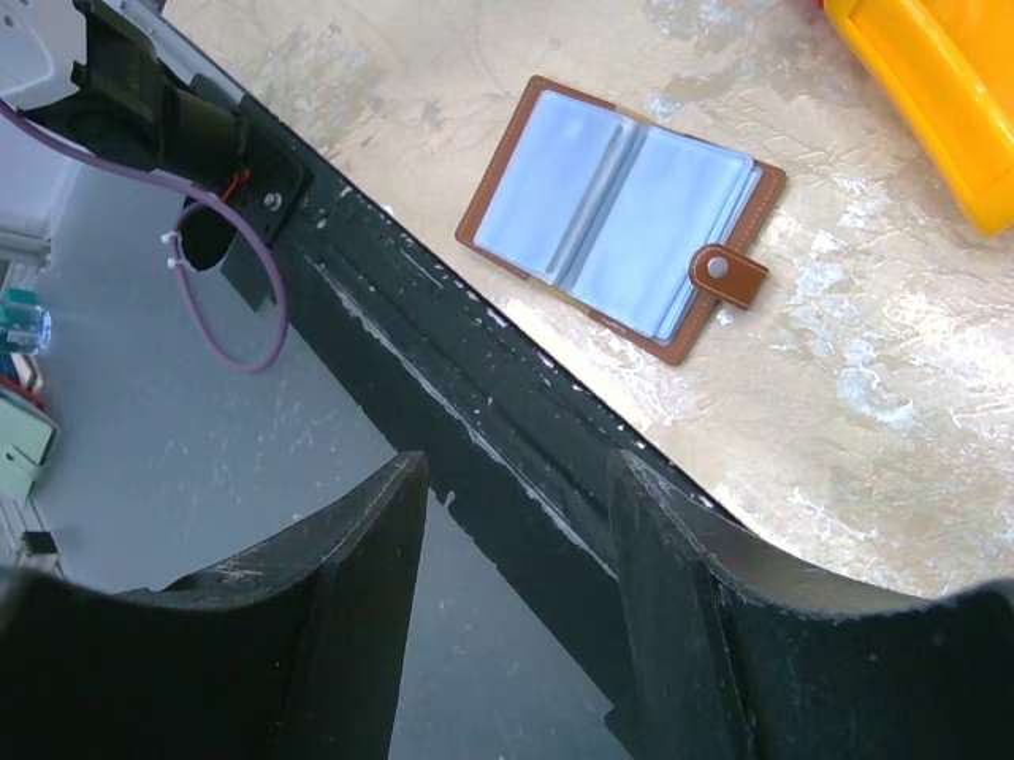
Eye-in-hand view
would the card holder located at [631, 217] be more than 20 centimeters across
no
